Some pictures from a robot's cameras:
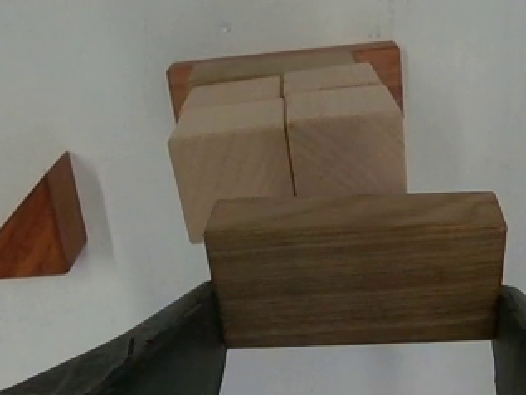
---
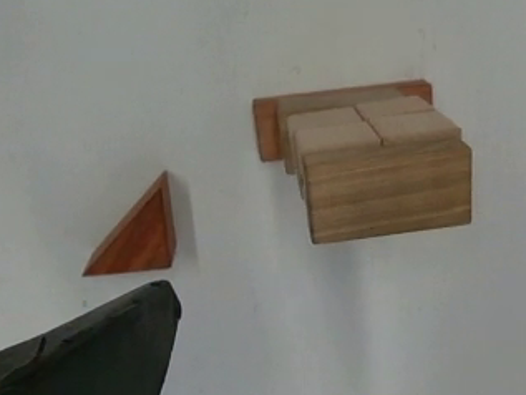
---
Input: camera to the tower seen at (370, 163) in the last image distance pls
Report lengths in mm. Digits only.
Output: 225
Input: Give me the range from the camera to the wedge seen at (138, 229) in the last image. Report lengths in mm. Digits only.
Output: 326
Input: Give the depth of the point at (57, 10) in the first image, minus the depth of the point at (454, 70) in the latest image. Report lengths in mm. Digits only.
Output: -69
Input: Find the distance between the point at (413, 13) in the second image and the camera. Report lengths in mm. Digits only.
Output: 322
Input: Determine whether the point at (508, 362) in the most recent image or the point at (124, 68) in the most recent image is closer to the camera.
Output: point at (124, 68) in the most recent image
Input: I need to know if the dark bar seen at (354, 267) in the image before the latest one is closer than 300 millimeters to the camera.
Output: Yes.
